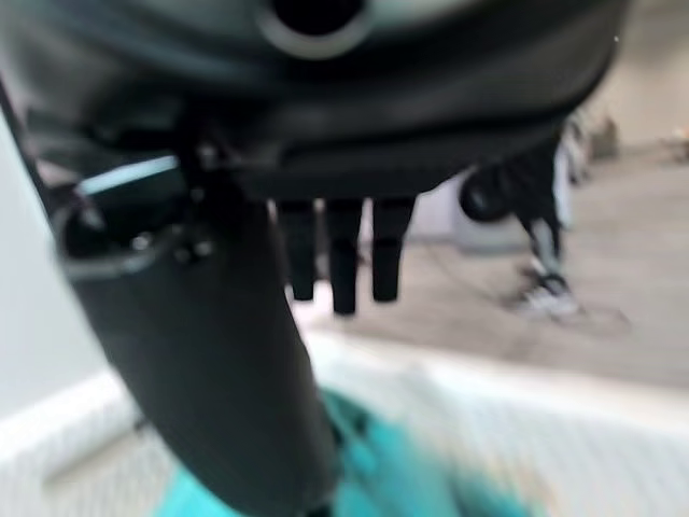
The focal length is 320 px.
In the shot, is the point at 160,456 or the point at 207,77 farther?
the point at 160,456

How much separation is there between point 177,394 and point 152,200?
53 mm

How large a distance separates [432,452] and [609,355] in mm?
1080

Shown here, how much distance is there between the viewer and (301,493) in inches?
3.74

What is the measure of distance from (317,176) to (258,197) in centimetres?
1.4

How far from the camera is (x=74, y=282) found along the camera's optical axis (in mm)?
70

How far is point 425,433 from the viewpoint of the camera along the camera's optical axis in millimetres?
212

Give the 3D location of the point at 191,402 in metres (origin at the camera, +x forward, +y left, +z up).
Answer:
(0.088, 0.041, -0.036)

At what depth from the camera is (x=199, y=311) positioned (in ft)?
0.23

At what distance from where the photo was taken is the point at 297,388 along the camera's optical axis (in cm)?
8.7

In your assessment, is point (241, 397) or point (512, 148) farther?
point (241, 397)

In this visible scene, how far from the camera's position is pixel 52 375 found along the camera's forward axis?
25.8cm

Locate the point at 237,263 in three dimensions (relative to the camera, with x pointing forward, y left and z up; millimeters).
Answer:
(70, 23, 1)

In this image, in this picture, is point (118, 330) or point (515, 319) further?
point (515, 319)

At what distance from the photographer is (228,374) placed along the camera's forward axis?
86mm

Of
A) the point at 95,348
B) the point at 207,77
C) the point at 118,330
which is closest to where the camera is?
the point at 207,77

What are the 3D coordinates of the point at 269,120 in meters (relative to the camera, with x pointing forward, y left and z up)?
(0.056, 0.013, 0.026)

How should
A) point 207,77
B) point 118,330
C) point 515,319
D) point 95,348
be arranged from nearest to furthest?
point 207,77, point 118,330, point 95,348, point 515,319

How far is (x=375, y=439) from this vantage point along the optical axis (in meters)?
0.17

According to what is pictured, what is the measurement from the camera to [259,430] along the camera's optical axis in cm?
8.7

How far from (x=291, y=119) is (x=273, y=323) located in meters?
0.04

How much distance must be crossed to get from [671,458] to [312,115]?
0.23 m

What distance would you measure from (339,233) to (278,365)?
50 millimetres
